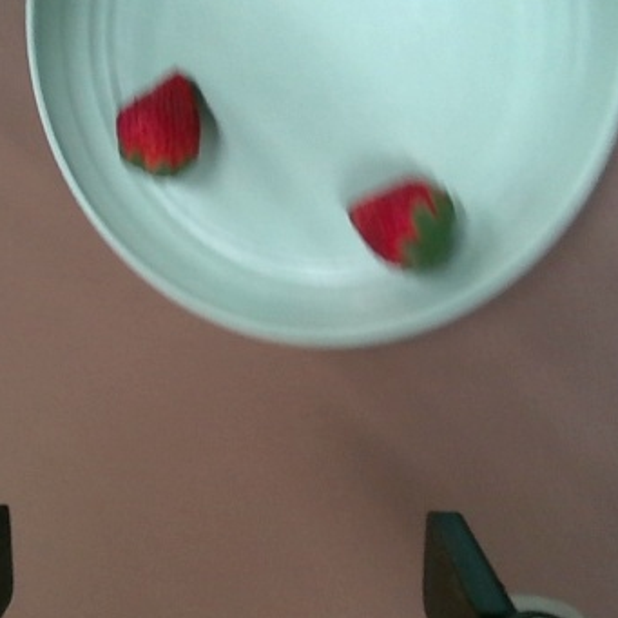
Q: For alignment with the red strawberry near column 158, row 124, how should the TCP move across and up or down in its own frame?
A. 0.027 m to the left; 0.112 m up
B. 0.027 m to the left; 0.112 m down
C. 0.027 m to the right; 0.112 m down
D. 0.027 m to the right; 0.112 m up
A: A. 0.027 m to the left; 0.112 m up
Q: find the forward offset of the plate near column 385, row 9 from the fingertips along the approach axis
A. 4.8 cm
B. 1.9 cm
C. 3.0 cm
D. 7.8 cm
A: D. 7.8 cm
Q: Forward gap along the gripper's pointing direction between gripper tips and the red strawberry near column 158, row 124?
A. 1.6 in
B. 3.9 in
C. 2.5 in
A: B. 3.9 in
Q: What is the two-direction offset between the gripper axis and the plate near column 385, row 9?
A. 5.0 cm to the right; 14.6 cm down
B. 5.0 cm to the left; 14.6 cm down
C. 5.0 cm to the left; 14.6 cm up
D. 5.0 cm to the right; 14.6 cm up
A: D. 5.0 cm to the right; 14.6 cm up
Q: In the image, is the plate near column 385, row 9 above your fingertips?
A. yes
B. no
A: A. yes
